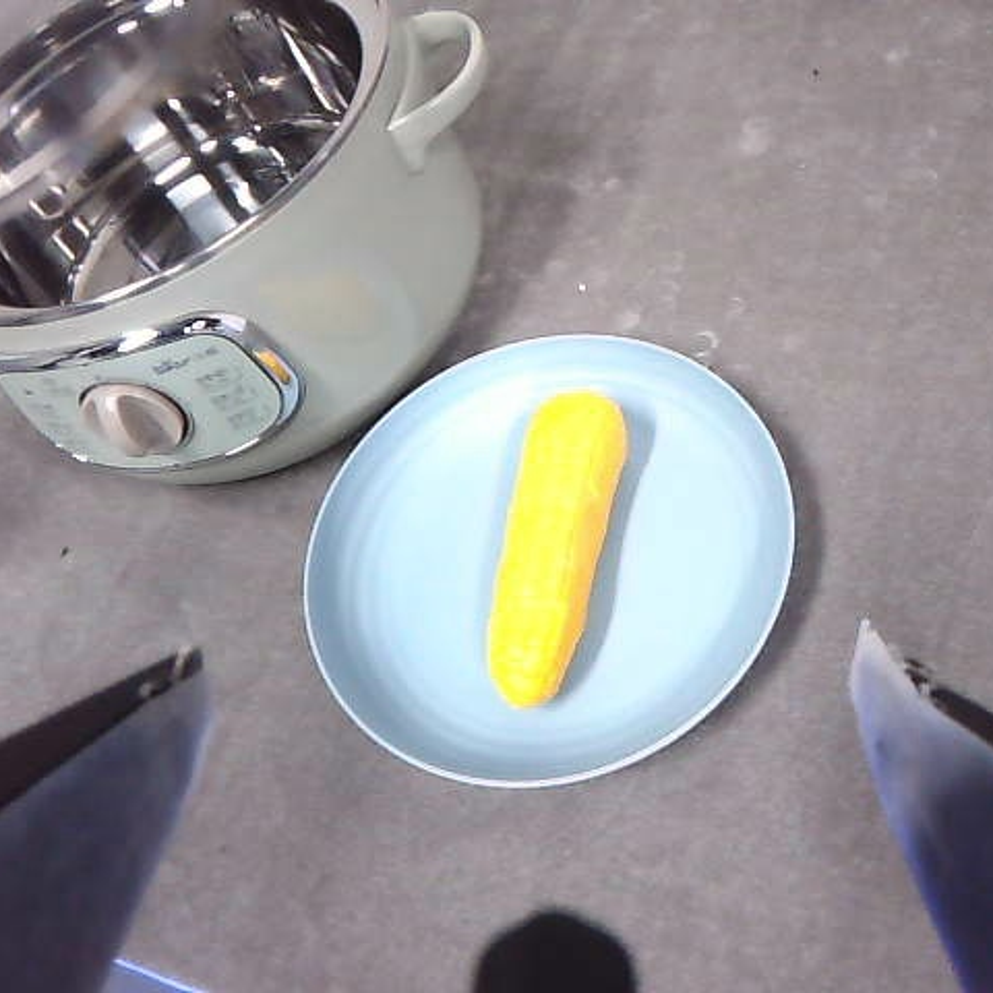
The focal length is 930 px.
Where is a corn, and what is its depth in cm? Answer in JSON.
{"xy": [559, 547], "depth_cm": 34.7}
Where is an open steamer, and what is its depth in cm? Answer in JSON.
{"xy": [346, 267], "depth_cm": 37.2}
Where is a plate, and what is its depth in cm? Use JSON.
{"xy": [700, 445], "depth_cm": 38.8}
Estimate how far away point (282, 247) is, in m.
0.349
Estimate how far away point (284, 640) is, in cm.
40.2
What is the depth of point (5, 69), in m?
0.450
